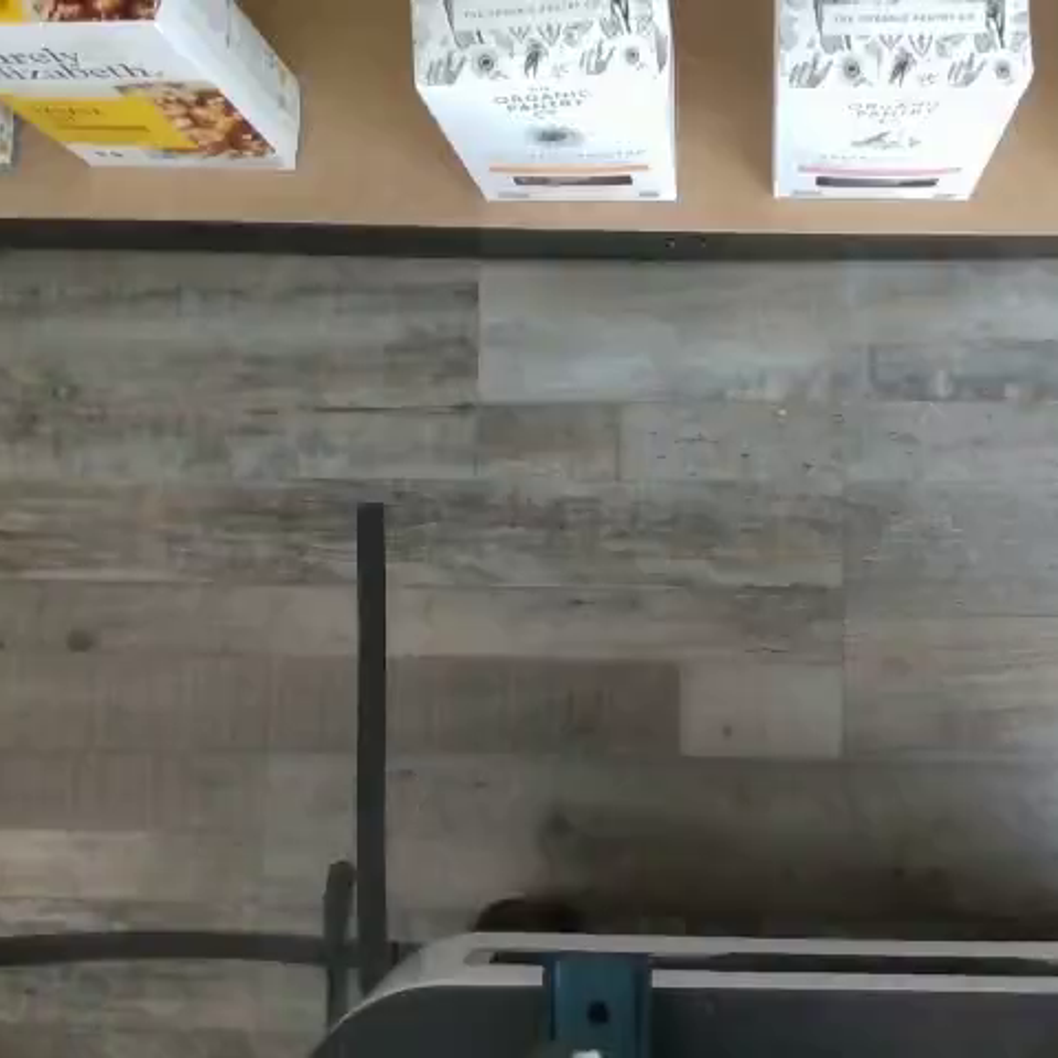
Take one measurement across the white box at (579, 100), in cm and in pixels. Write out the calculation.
Real size ≈ 12.5 cm
Edge pixels: (424, 100), (673, 100)
Size in pixels = 673 - 424 = 249 px
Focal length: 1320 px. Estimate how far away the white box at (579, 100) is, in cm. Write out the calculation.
Depth = focal length · real size / size in pixels = 1320 · 12.5 / 249 = 66.3 cm
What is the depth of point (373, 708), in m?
0.888
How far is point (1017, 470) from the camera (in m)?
0.872
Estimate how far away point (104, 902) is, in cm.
89.3
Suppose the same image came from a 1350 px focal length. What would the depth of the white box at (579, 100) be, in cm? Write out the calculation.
Depth = focal length · real size / size in pixels = 1350 · 12.5 / 249 = 67.8 cm
